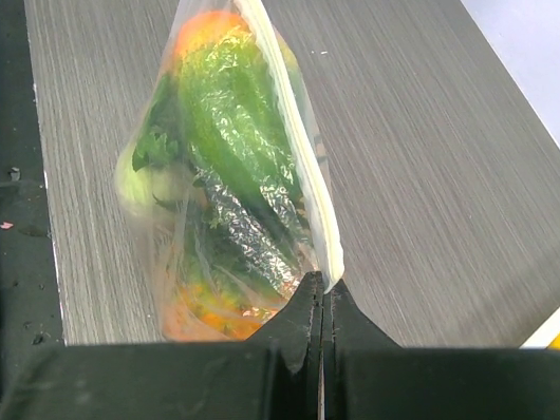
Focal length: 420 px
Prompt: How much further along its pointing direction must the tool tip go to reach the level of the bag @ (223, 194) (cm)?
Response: 5.0 centimetres.

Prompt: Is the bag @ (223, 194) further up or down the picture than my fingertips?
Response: Up.

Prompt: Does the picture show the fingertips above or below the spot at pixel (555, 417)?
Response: Above.

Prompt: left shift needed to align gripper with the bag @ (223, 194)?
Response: Yep.

